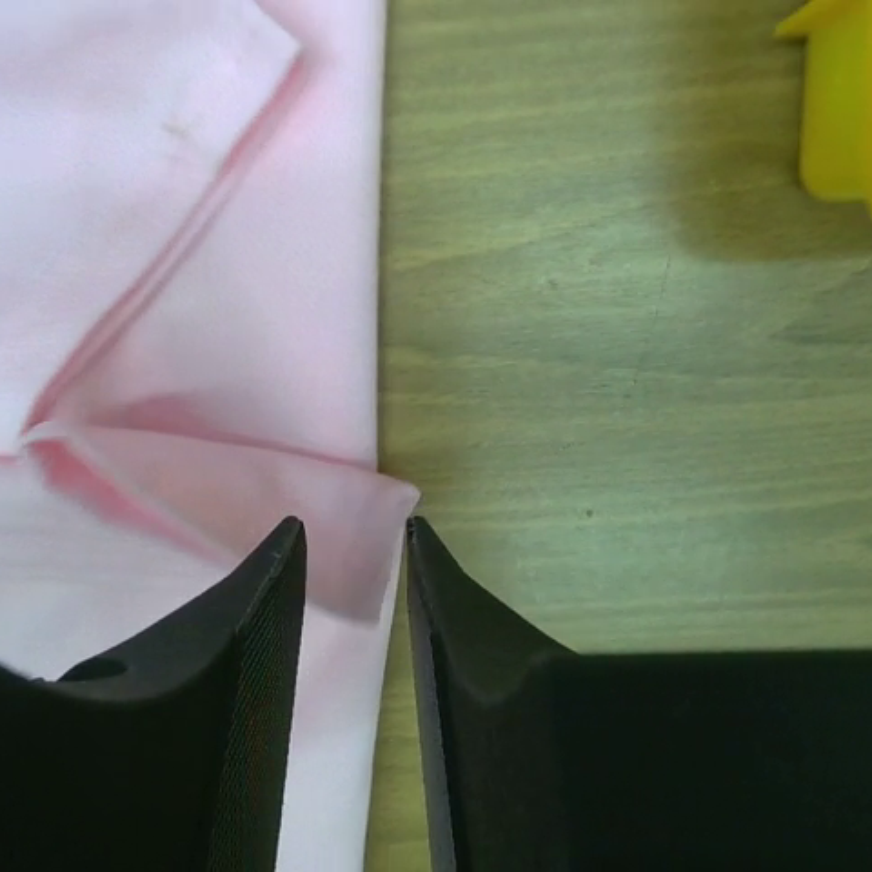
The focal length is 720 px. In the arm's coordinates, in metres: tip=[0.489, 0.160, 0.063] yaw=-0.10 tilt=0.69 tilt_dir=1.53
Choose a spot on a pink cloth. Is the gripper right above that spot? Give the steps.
Pink cloth: at (88, 217)
Spot straight below the gripper: (362, 497)
Offset right in the picture ≈ -0.067 m
Offset up in the picture ≈ 0.069 m
Picture right, in the arm's axes = (cos(yaw), sin(yaw)) = (cos(-0.10), sin(-0.10)) = (0.995, -0.100)
Picture up, in the arm's axes = (-sin(yaw), cos(yaw)) = (0.100, 0.995)
Move = offset right × picture right + offset up × picture up = -0.067 × (0.995, -0.100) + 0.069 × (0.100, 0.995) = (-0.060, 0.075) m
Goal = tip + move = (0.489, 0.160) + (-0.060, 0.075) = (0.429, 0.235) m
Length of the move = √((-0.060)² + 0.075²) = 0.096 m
Lined up (within 0.02 m)? 0.096 ≥ 0.02, so no
